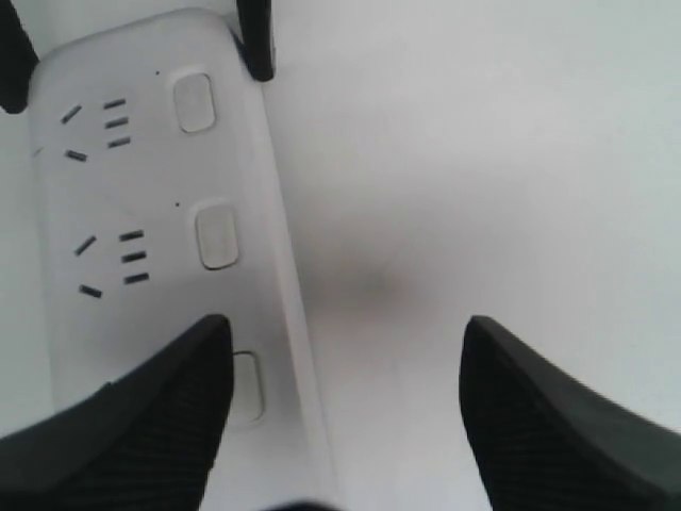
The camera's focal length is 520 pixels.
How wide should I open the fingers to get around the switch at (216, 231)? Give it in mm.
11 millimetres
